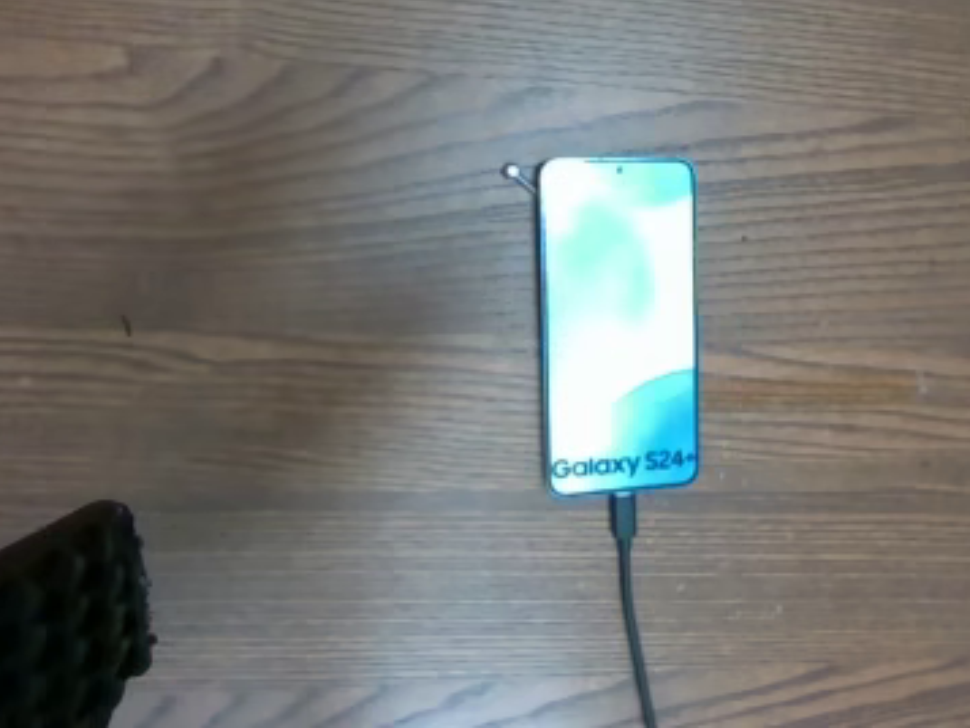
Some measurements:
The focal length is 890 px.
<question>How far ahead of your fingertips is the phone, counting only the way the gripper faces (m)?</question>
<answer>~0.285 meters</answer>
<question>Is the target, the phone, left or right of where the fingers are?</question>
<answer>right</answer>
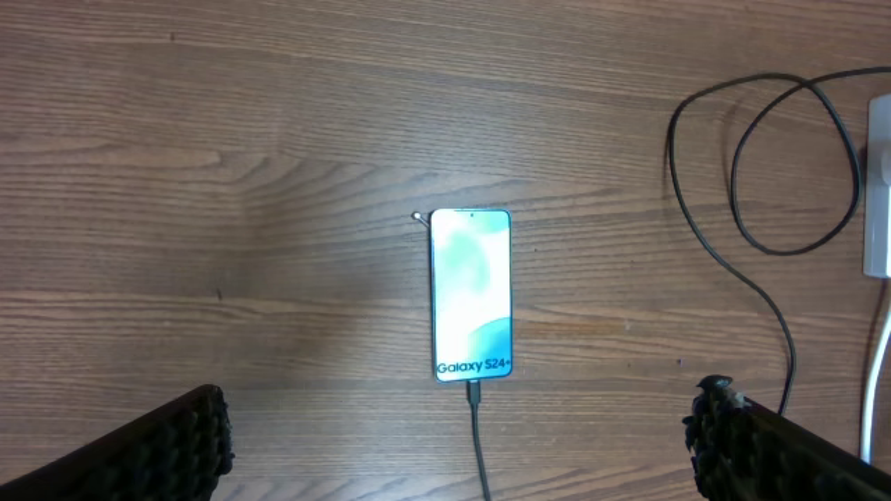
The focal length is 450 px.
<question>How far ahead of your fingertips is the phone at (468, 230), counting only the way the gripper faces (m)?</question>
<answer>~0.308 meters</answer>
<question>Is the target, the phone, left or right of where the fingers are?</question>
<answer>right</answer>
